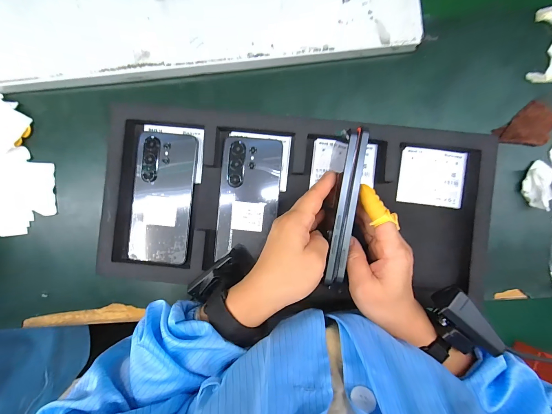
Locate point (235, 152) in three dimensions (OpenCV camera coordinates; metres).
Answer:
(-0.053, -0.070, 0.348)

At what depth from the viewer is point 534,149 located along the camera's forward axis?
0.36 metres

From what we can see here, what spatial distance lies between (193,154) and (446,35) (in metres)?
0.37

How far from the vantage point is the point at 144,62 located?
354 mm

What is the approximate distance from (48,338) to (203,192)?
49.0 centimetres

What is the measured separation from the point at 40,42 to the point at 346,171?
0.44 metres

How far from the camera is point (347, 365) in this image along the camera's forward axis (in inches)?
9.08

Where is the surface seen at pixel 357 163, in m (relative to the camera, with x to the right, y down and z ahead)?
(0.085, -0.045, 0.280)

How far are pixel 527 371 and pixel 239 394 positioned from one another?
11.52 inches

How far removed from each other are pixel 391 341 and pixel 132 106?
40.9cm

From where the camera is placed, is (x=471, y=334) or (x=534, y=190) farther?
(x=534, y=190)

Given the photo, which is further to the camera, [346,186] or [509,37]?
[509,37]

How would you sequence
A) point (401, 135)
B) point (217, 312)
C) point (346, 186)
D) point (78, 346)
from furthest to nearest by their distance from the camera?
point (78, 346), point (401, 135), point (346, 186), point (217, 312)

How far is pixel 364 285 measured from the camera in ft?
0.89

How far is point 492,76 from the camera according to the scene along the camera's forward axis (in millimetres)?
360

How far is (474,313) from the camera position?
0.27 metres

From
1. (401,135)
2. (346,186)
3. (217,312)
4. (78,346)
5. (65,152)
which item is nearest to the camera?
(217,312)

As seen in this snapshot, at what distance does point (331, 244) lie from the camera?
0.28 metres

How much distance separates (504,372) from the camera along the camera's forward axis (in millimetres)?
269

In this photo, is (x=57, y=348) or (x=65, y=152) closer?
(x=65, y=152)

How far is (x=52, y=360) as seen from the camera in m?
0.55

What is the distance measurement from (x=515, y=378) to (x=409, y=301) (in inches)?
4.86

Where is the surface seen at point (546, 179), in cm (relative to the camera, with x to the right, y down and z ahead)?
(34.4, -3.5, 34.1)
